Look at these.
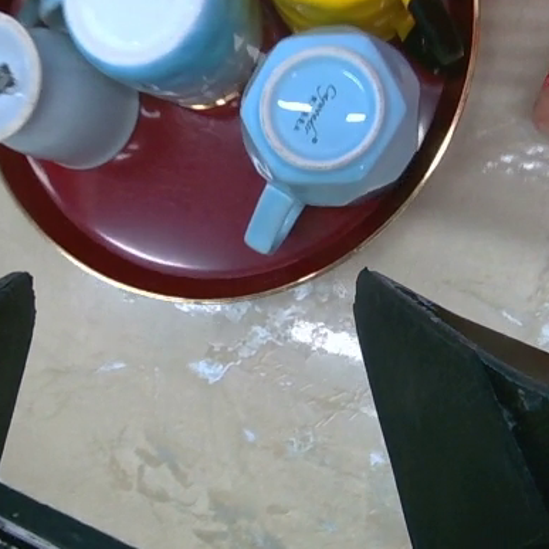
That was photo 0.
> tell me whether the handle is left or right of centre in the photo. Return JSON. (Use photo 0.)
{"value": "right"}
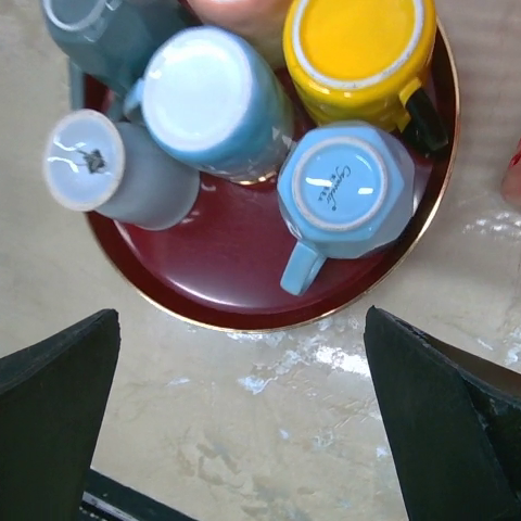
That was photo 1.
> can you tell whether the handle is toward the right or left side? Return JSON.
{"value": "right"}
